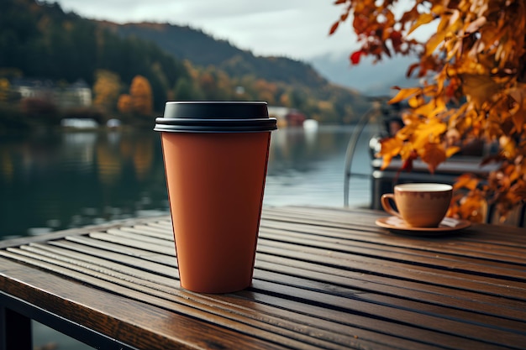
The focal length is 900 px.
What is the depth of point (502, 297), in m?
0.688
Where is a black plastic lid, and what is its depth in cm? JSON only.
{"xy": [215, 117], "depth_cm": 68.6}
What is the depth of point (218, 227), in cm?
70.1
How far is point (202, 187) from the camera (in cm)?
69.6
